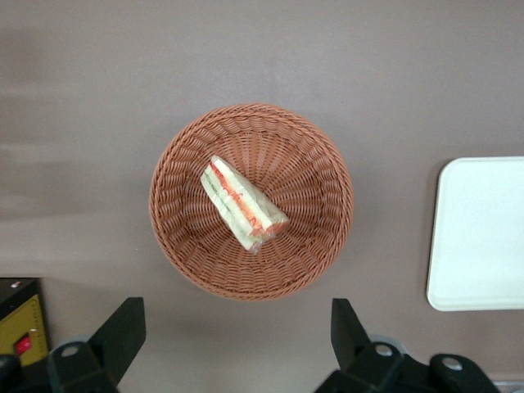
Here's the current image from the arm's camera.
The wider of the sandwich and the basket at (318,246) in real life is the basket.
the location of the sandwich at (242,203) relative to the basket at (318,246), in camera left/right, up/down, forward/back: 4 in left, 3 in up and 3 in back
